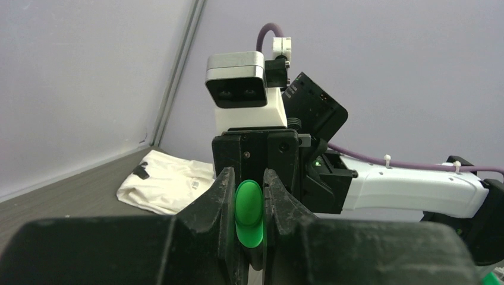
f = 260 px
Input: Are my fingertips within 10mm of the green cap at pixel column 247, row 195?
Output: No.
